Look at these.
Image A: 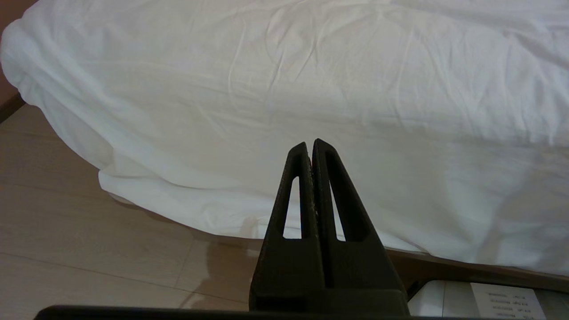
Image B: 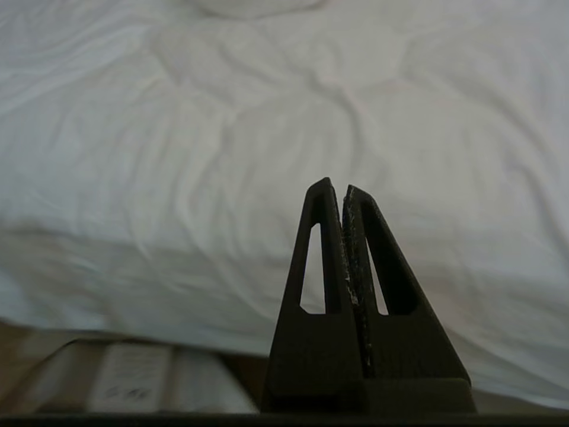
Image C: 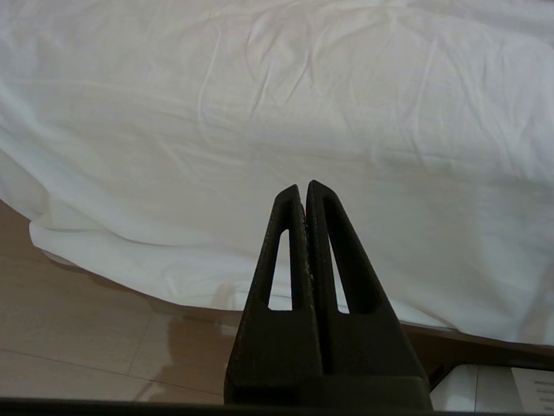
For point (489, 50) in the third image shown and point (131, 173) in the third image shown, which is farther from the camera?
Point (131, 173) in the third image shown

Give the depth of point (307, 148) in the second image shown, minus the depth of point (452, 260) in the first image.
-9.9 cm

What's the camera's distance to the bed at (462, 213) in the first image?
37.3 cm

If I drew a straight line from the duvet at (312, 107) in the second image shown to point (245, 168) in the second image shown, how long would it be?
8.7 cm

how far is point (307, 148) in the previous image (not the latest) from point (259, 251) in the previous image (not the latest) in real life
9.6 cm

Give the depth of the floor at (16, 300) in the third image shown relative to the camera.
78.6 cm

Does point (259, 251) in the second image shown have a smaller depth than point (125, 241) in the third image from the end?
Yes

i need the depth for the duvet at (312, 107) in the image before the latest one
35.3 cm

